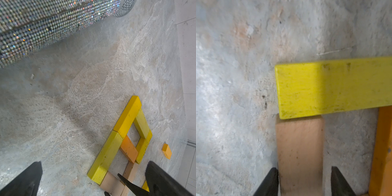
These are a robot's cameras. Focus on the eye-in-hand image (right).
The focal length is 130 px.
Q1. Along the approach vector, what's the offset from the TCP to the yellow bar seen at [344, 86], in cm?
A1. 1.3 cm

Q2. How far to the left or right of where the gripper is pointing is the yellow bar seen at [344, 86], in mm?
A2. 25 mm right

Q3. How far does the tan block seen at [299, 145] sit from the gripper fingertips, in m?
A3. 0.029 m

